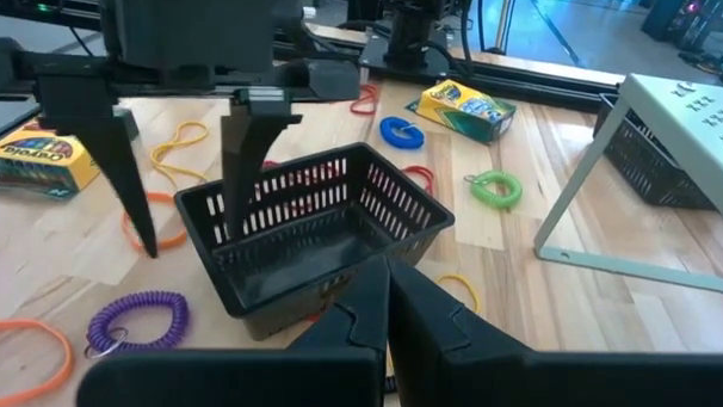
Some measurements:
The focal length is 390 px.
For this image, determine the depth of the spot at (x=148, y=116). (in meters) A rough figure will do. 0.42 meters or so.
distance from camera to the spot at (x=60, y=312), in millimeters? The depth is 237 millimeters.
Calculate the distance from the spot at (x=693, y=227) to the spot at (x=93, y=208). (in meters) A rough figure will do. Close to 0.55 meters.
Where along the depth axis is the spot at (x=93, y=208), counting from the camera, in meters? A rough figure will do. It's about 0.31 meters away.
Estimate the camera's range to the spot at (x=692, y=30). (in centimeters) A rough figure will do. Approximately 359 centimeters.
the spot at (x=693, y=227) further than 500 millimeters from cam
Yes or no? no
